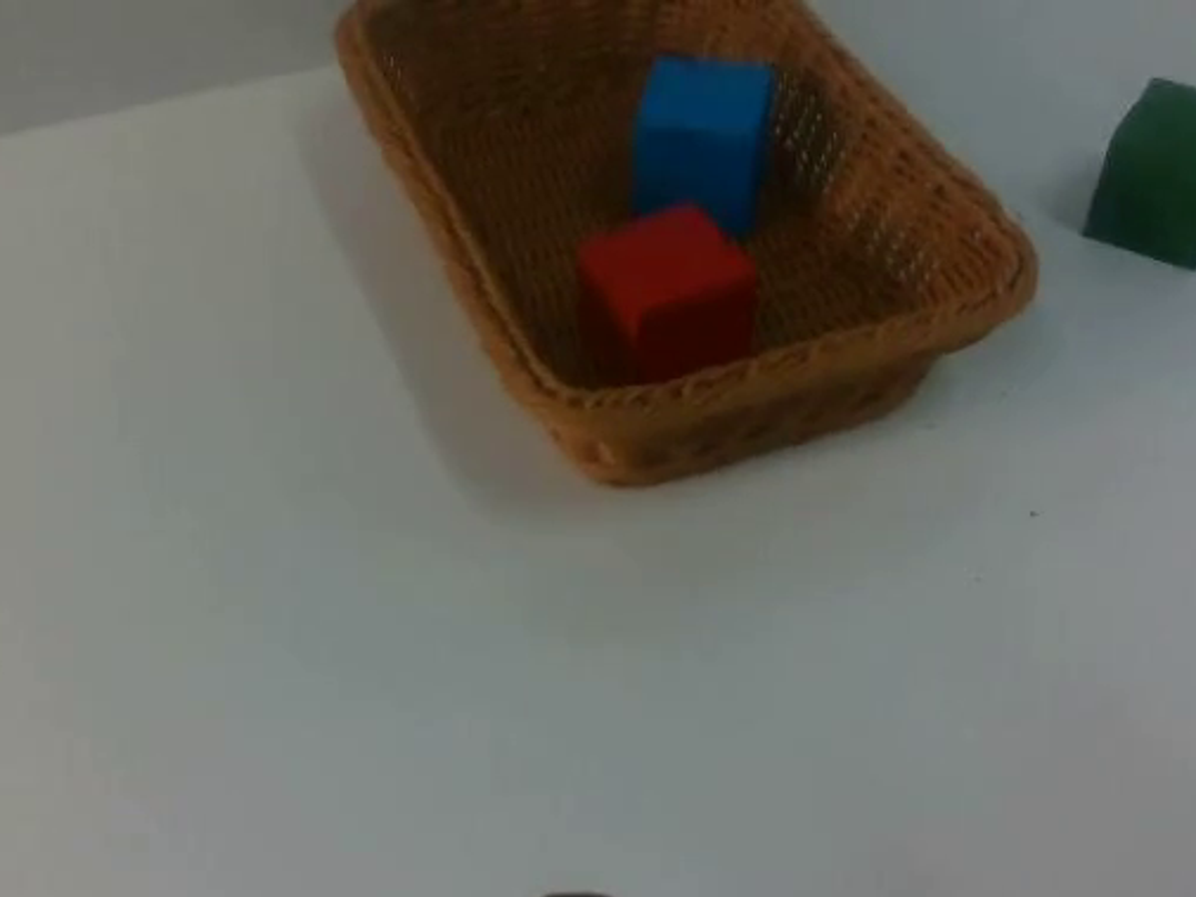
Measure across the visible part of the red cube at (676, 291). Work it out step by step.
Real span ~ 6.8 cm
Edge pixels: (582, 320), (755, 268)
Apparent span = sqrt((755 - 582)**2 + (320 - 268)**2) = 181 px
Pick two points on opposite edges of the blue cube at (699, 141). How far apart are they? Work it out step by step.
Real span ~ 5.3 cm
Edge pixels: (635, 131), (766, 153)
Apparent span = sqrt((766 - 635)**2 + (153 - 131)**2) = 133 px
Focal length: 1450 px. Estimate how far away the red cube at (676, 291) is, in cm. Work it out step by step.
Distance from the camera = focal length * real span / apparent span = 1450 * 6.8 / 181 = 54.5 cm
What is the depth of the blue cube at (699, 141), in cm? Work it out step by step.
Distance from the camera = focal length * real span / apparent span = 1450 * 5.3 / 133 = 57.8 cm
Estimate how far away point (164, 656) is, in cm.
50.5
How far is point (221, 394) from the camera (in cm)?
59.1
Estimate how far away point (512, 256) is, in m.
0.616
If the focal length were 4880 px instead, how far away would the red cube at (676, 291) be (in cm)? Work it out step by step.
Distance from the camera = focal length * real span / apparent span = 4880 * 6.8 / 181 = 183.3 cm
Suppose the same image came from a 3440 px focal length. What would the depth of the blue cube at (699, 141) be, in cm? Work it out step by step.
Distance from the camera = focal length * real span / apparent span = 3440 * 5.3 / 133 = 137.1 cm
